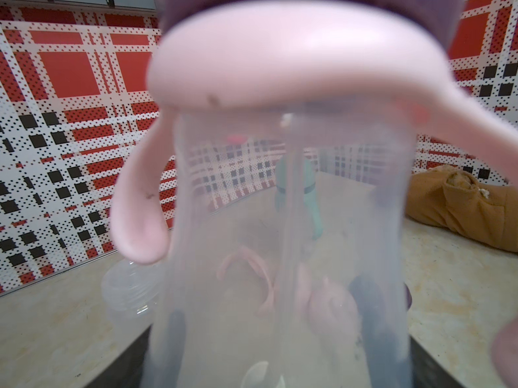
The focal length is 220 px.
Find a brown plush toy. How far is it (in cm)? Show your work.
Location: (487, 212)
Edges: (469, 237), (487, 184)
Size in pixels = √((487 − 469)² + (237 − 184)²) = 56 px
Physical size ≈ 9.0 cm
Depth = focal length × physical size ÷ size in pixels = 220 × 9.0 ÷ 56 = 35.4 cm
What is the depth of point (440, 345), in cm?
24.5
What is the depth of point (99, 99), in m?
0.454
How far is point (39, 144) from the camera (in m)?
0.423
